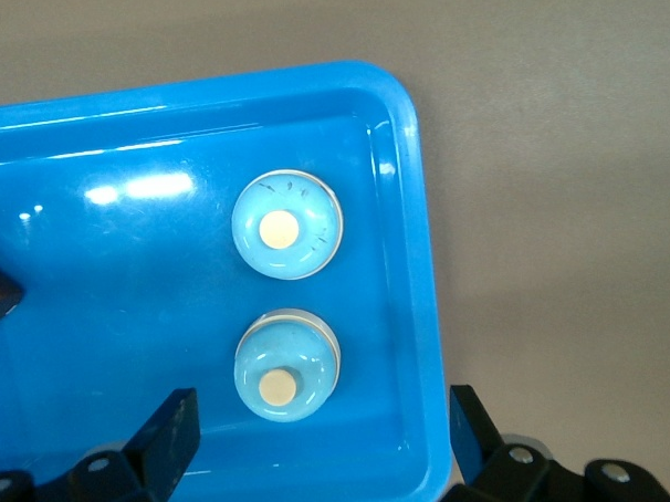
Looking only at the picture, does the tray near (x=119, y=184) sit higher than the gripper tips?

yes

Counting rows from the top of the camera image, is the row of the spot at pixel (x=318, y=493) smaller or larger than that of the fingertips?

larger

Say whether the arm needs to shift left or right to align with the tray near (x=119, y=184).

left

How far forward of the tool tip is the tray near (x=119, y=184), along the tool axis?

0.107 meters

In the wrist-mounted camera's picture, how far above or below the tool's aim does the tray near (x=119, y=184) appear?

0.081 meters up

